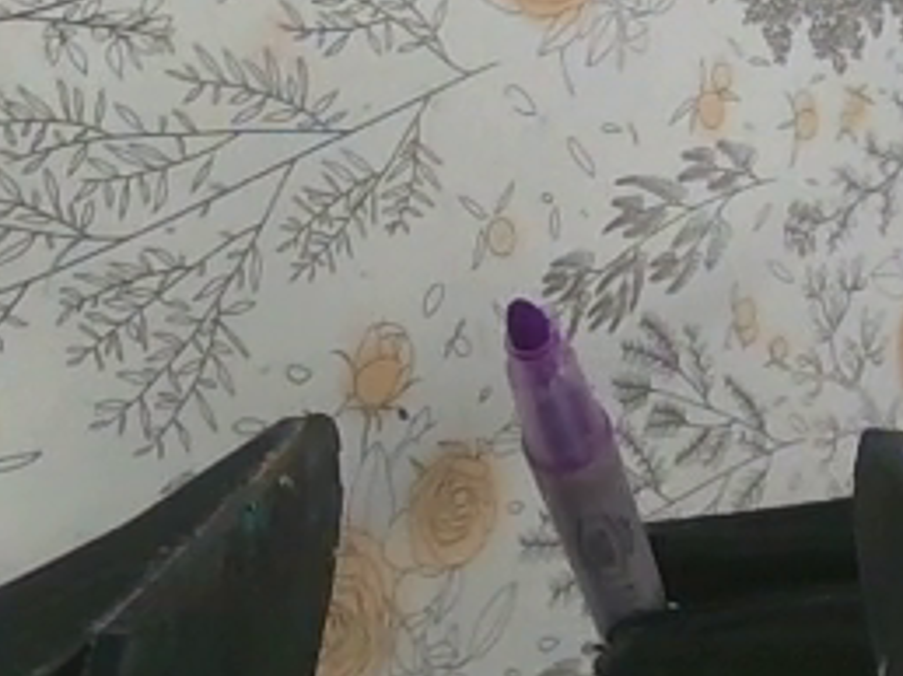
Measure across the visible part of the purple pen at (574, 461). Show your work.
Real size ≈ 1.0 cm
Edge pixels: (537, 476), (619, 445)
Apparent size = √((619 − 537)² + (476 − 445)²) = 88 px
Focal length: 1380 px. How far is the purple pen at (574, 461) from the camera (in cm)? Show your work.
Depth = focal length × real size / apparent size = 1380 × 1.0 / 88 = 15.7 cm
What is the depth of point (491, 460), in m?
0.326
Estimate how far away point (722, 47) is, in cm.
39.3
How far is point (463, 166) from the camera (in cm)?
31.9
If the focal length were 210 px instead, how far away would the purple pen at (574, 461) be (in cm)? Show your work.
Depth = focal length × real size / apparent size = 210 × 1.0 / 88 = 2.4 cm
